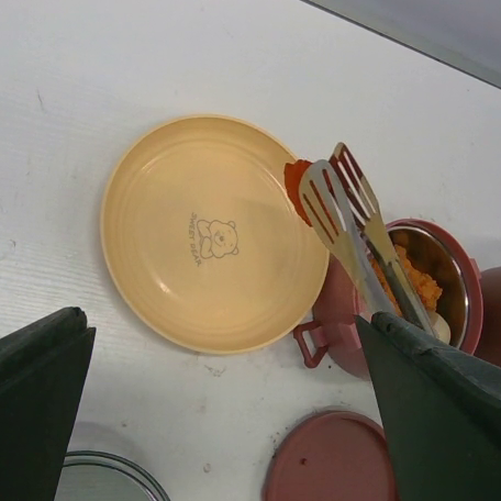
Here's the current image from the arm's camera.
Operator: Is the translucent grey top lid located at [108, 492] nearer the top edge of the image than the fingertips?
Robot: no
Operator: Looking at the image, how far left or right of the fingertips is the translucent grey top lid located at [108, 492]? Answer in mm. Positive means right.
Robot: -89
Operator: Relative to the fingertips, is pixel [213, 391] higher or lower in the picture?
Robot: lower
